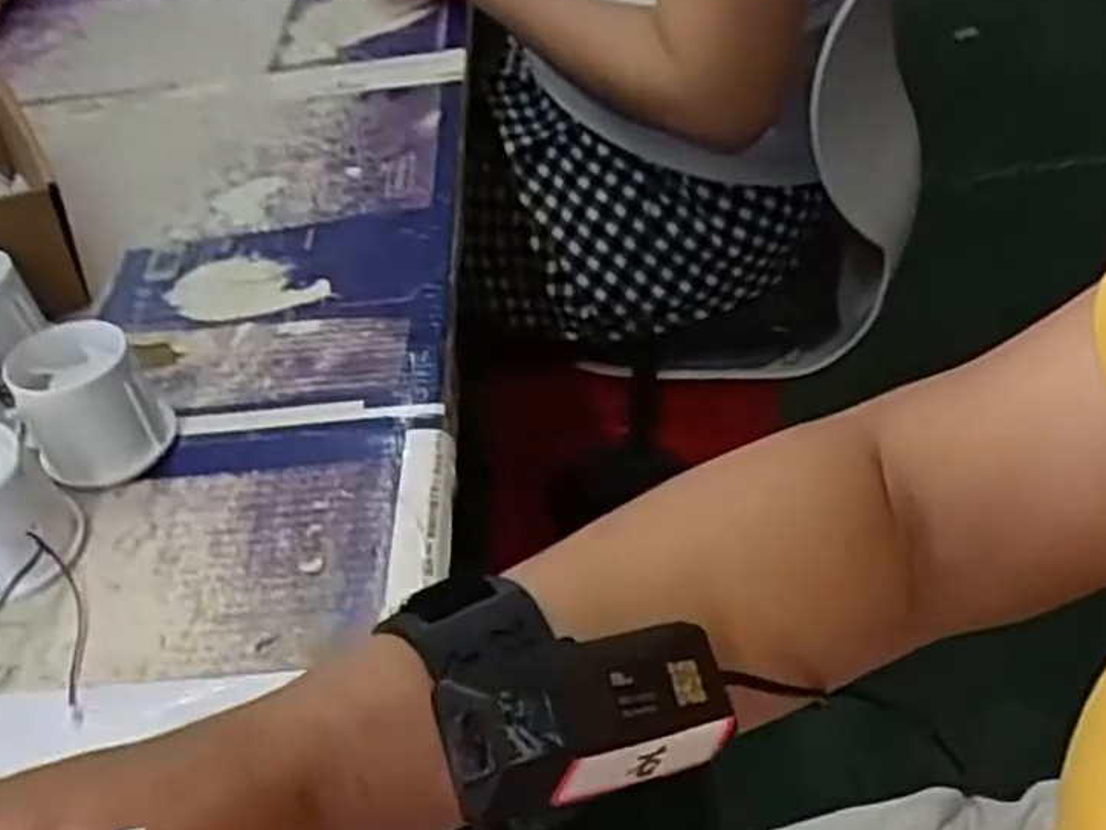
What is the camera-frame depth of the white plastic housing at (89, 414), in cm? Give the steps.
Edges: (48, 326), (132, 480)
Actual span across the view ≈ 7.6 cm
Span in pixels = √((132 - 48)² + (480 - 326)²) = 175 px
Focal length ≈ 970 px
Distance from the camera = focal length × actual span / span in pixels = 970 × 7.6 / 175 = 42.1 cm
